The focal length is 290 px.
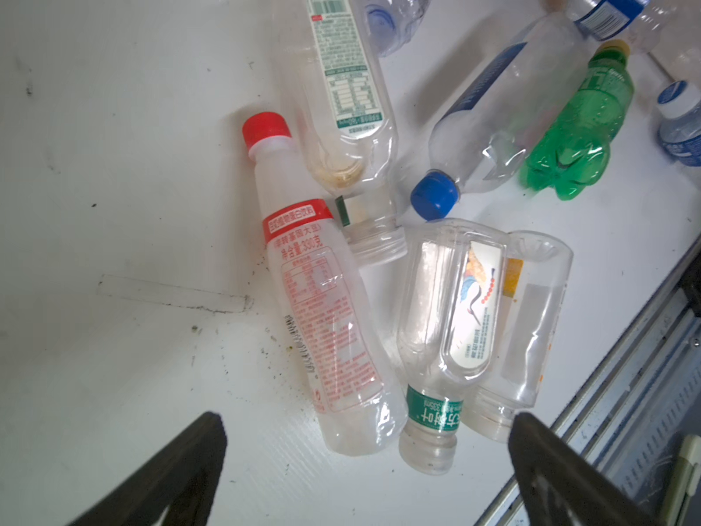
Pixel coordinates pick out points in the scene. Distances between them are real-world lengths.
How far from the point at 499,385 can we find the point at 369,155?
0.557 ft

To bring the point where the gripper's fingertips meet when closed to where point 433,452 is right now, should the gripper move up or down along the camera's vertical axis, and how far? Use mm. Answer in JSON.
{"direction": "down", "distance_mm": 68}

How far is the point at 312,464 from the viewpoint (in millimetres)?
215

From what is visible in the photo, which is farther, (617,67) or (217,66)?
(617,67)

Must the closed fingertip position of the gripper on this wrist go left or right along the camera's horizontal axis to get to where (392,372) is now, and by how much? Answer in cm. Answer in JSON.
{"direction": "right", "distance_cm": 2.0}

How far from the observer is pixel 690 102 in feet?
0.927

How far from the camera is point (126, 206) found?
7.53 inches

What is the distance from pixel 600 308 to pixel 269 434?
0.341 meters

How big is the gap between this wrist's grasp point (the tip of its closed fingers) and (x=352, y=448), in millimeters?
90

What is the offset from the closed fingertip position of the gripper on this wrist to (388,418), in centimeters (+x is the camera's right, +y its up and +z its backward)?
(1.6, -3.3, -7.2)

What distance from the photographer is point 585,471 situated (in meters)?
0.066

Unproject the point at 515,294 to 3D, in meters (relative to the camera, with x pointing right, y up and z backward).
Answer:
(0.122, -0.022, -0.208)

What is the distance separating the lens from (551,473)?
7.2cm

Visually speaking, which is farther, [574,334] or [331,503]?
[574,334]

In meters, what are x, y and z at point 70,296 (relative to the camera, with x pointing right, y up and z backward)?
(-0.164, -0.019, -0.183)

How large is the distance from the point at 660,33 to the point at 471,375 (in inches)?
14.64

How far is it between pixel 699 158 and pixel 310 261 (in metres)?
0.448

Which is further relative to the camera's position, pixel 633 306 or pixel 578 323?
pixel 633 306

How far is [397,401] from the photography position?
0.565 ft

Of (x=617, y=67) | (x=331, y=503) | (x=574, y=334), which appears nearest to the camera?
(x=331, y=503)

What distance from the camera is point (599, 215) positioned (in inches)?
11.77

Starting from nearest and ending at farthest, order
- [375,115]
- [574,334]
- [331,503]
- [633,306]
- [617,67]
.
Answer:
[375,115], [331,503], [617,67], [574,334], [633,306]

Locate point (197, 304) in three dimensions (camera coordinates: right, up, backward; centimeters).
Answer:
(-10.0, -2.5, -20.0)

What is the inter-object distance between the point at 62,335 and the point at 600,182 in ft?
1.546

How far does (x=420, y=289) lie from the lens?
201mm

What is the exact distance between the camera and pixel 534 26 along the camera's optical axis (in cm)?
21.3

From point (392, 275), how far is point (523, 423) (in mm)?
156
